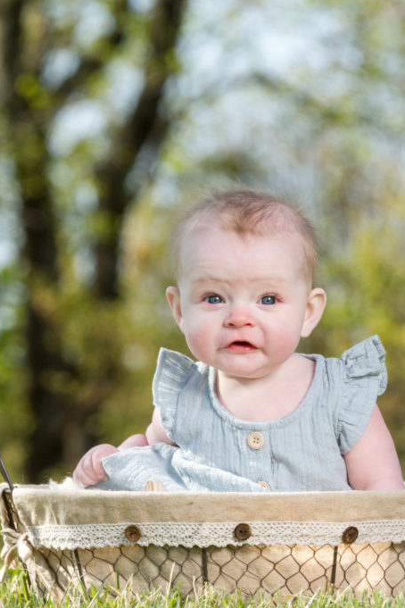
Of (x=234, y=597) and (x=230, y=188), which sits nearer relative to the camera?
(x=234, y=597)

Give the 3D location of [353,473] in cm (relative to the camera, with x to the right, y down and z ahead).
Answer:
(41, 46, 281)

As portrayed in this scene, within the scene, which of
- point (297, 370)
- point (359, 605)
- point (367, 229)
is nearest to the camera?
point (359, 605)

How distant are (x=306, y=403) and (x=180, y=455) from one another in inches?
14.6

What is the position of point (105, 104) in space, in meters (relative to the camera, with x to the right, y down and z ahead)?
(-1.03, -2.12, 11.17)

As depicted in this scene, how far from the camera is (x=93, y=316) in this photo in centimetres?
974

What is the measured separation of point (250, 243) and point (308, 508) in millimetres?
741

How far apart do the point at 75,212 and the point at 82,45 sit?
6.05 ft

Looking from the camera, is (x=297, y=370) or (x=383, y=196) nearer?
(x=297, y=370)

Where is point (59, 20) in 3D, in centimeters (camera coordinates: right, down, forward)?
(-151, -300, 1115)

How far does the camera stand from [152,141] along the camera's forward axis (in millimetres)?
10906

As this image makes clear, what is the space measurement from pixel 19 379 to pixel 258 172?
3.32 m

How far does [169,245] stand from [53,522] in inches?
33.9

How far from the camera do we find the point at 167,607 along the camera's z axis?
88.9 inches

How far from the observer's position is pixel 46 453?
10.1 meters

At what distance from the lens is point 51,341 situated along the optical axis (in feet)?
33.2

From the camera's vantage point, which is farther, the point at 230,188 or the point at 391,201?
the point at 391,201

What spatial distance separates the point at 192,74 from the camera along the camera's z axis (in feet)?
35.6

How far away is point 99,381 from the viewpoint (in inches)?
395

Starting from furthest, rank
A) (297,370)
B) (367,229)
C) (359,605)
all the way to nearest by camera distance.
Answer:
(367,229)
(297,370)
(359,605)

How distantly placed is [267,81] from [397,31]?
1410 millimetres

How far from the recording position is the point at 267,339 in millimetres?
2731

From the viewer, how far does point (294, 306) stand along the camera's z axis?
2.79 m
